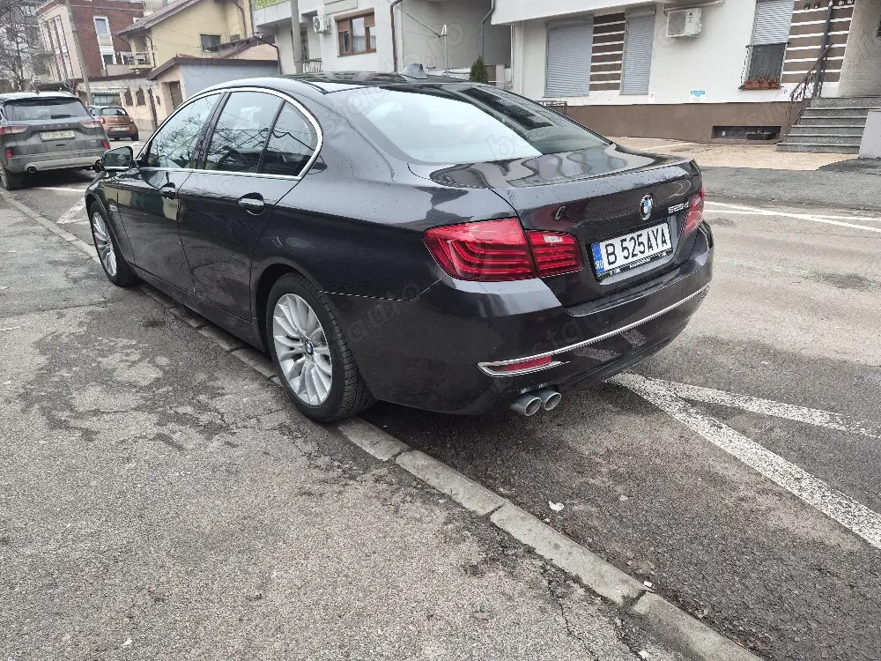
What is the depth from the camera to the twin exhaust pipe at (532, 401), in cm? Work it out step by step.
Edge pixels: (510, 409), (561, 395)
Physical size across the line of sight ≈ 18.7 cm
Size in pixels = √((561 - 510)² + (409 - 395)²) = 53 px
Focal length ≈ 590 px
Depth = focal length · physical size / size in pixels = 590 · 18.7 / 53 = 208.2 cm
